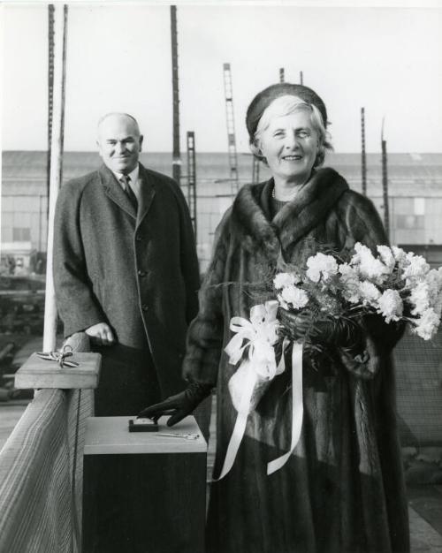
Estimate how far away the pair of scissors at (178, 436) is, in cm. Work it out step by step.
Opposite edges: (156, 435), (199, 436)
Physical size parallel to the image plane ≈ 12.8 cm
Apparent size = √((199 − 156)² + (436 − 435)²) = 43 px
Focal length ≈ 720 px
Depth = focal length × physical size ÷ apparent size = 720 × 12.8 ÷ 43 = 214.3 cm
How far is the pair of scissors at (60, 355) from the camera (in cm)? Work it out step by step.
Opposite edges: (38, 357), (71, 349)
Physical size parallel to the image plane ≈ 10.8 cm
Apparent size = √((71 − 38)² + (357 − 349)²) = 34 px
Depth = focal length × physical size ÷ apparent size = 720 × 10.8 ÷ 34 = 228.7 cm
